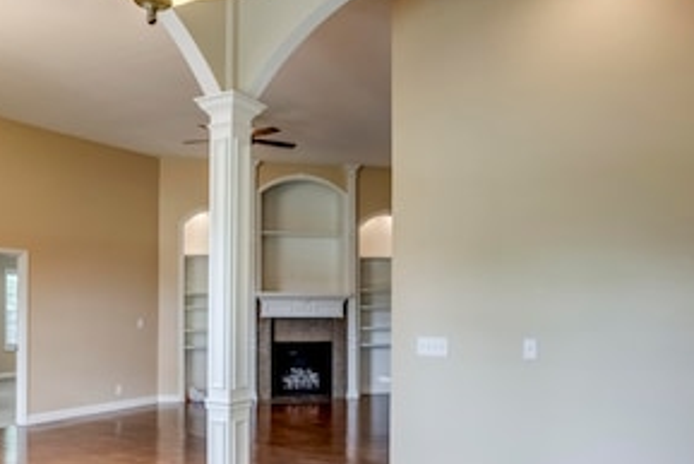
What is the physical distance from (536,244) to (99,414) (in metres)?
6.27

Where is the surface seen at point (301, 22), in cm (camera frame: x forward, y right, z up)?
(362, -26, 115)

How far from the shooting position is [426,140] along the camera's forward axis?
432cm

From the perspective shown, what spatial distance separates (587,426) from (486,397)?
612mm

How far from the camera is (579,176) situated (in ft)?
12.4

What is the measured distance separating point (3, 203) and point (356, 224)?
4810 millimetres

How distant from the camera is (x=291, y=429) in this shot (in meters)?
7.05

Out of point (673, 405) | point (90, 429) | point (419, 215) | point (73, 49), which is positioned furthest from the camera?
point (90, 429)

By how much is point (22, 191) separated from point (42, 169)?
0.38m

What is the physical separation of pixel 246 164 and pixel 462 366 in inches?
74.1

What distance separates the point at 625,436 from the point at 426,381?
1232mm

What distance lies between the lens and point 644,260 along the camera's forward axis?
3564mm

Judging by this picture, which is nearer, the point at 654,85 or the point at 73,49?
the point at 654,85

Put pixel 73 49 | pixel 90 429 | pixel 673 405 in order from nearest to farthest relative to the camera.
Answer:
pixel 673 405 → pixel 73 49 → pixel 90 429

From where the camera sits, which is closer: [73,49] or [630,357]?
[630,357]

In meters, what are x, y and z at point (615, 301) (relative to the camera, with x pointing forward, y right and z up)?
(3.61, 1.54, -0.42)

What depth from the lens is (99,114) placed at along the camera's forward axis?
23.0ft

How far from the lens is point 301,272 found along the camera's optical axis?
9.62m

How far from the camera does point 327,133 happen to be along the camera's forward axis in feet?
25.8

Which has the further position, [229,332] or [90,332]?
[90,332]

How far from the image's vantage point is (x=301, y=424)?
7.35 m

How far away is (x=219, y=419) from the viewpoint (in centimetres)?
353

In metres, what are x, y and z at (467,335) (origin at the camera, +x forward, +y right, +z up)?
(4.03, 0.77, -0.69)
